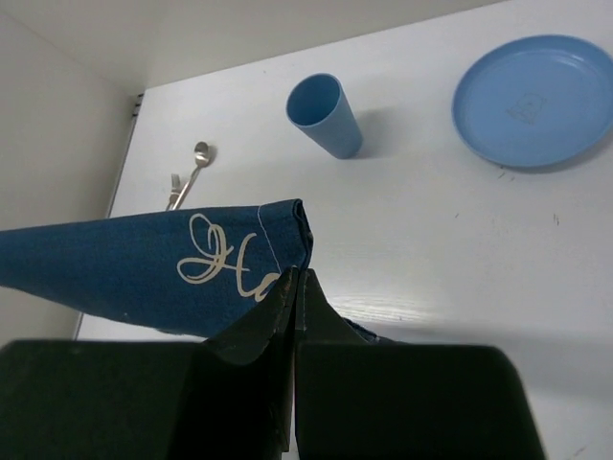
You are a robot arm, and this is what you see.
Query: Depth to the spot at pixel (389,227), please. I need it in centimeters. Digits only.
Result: 55
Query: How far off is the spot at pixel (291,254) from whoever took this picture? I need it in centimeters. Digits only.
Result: 15
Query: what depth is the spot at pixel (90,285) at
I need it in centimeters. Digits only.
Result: 21
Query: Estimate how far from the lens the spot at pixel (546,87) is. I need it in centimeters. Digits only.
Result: 51
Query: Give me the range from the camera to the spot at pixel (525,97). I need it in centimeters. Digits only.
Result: 51
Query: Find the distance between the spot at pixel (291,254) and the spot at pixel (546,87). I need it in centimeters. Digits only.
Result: 52
